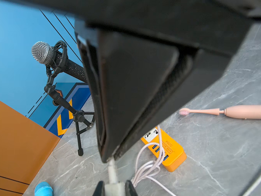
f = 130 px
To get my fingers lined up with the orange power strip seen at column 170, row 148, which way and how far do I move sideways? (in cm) Right by 11.0 cm
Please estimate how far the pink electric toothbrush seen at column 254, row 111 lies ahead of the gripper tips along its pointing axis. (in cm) Approximately 14.1 cm
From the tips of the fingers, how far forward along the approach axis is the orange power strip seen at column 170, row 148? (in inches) Approximately 5.4 in
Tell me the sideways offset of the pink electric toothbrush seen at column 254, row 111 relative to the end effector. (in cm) Right by 24.4 cm
